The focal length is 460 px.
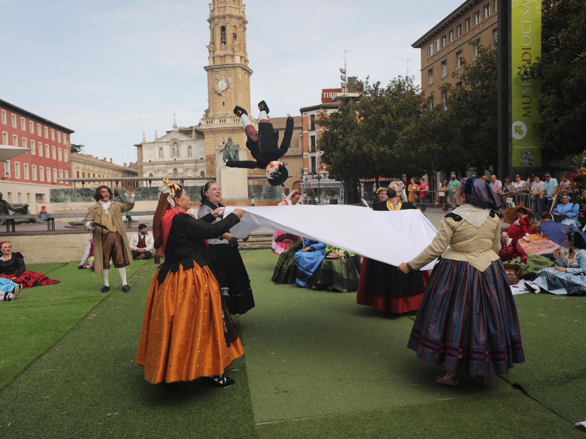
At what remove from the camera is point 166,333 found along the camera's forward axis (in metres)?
3.76

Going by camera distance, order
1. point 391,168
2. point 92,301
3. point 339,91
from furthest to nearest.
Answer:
1. point 339,91
2. point 391,168
3. point 92,301

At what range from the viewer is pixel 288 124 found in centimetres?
572

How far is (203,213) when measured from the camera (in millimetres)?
5018

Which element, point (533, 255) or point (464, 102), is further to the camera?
point (464, 102)

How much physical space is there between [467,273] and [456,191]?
790 millimetres

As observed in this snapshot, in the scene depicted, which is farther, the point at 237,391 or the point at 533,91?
the point at 533,91

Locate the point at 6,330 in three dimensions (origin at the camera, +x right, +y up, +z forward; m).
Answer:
(-3.93, -1.52, 6.25)

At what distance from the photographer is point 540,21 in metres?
16.6

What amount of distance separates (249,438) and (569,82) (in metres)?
16.9

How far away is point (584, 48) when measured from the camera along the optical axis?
53.7ft

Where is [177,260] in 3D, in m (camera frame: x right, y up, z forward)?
(-1.01, -0.36, 3.98)

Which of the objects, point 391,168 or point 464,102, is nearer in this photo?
point 464,102

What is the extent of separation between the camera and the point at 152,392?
13.7ft

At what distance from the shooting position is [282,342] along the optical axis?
18.2 feet

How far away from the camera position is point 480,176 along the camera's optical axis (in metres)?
27.4

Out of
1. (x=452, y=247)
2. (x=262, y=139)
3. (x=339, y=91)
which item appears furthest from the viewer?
(x=339, y=91)

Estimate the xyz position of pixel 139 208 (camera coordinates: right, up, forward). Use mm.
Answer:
(-10511, 770, 31368)

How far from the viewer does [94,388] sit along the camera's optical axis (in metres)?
4.24

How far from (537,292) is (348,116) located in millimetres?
30317

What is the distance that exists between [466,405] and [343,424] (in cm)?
108

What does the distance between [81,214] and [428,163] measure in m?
21.5

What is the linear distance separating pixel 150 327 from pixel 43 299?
18.1ft
